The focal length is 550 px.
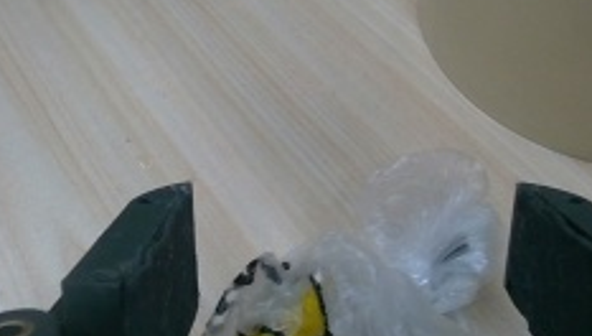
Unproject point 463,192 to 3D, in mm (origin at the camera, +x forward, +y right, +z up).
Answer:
(141, 43, -6)

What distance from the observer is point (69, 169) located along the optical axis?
0.174 m

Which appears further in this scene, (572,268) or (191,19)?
(191,19)

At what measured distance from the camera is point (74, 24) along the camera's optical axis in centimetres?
21.0

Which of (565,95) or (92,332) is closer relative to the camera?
(92,332)

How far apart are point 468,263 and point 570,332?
0.054 meters

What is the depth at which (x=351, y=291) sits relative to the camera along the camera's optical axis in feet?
0.398

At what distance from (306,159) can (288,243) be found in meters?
0.031

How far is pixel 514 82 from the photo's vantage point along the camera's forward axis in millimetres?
172

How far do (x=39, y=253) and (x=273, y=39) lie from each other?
109 mm

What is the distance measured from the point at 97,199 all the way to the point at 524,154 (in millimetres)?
137

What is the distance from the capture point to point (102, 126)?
0.604ft

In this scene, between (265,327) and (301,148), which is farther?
(301,148)

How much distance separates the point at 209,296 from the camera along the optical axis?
6.00 inches

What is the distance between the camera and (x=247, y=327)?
113mm

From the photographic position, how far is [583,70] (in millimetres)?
154

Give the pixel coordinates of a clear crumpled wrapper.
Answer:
(344, 324)

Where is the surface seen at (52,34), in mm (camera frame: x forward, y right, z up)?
(206, -90, 49)
